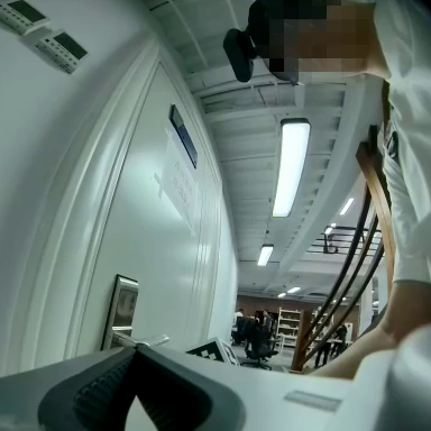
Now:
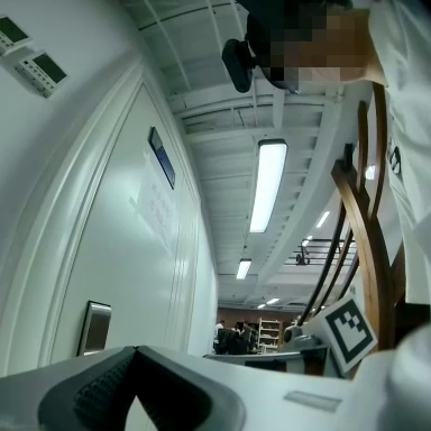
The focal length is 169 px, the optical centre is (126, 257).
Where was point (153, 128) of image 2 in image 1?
[173, 106]
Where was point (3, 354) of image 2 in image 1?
[33, 331]
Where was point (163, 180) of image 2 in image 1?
[185, 158]
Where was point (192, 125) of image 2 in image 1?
[211, 104]
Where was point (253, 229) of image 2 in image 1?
[276, 213]
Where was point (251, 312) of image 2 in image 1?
[271, 301]
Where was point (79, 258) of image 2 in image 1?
[107, 234]
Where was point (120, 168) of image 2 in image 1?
[144, 145]
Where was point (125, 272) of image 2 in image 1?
[151, 250]
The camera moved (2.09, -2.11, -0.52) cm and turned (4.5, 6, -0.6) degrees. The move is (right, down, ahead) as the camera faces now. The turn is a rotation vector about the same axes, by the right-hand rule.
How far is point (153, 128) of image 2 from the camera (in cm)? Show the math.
In image 1: (173, 106)
Lens distortion: too large to triangulate
Depth: about 57.2 cm
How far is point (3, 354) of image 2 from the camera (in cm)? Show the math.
In image 1: (33, 331)
Lens distortion: too large to triangulate
Depth: about 16.2 cm
